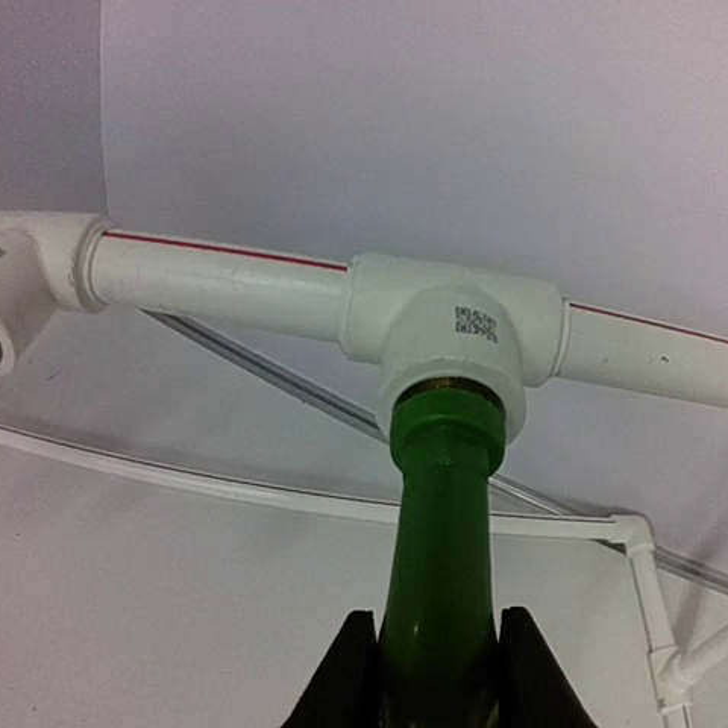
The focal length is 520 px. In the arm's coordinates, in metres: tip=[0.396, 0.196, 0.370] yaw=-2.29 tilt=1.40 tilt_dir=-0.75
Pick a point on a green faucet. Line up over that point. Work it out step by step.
Green faucet: at (445, 531)
Going straight down, the gripper lands at: (451, 626)
Error right in the image ≈ -0.004 m
Error up in the image ≈ 0.012 m
Image right, in the arm's axes = (cos(yaw), sin(yaw)) = (cos(-2.29), sin(-2.29)) = (-0.659, -0.752)
Image up, in the arm's axes = (-sin(yaw), cos(yaw)) = (0.752, -0.659)
Move = error right * image right + error up * image up = -0.004 * (-0.659, -0.752) + 0.012 * (0.752, -0.659) = (0.012, -0.005) m
Goal = tip + move = (0.396, 0.196) + (0.012, -0.005) = (0.408, 0.191) m
Distance to move = sqrt(0.012^2 + (-0.005)^2) = 0.013 m
Lined up to begin with (within 0.02 m)? 0.013 < 0.02, so yes
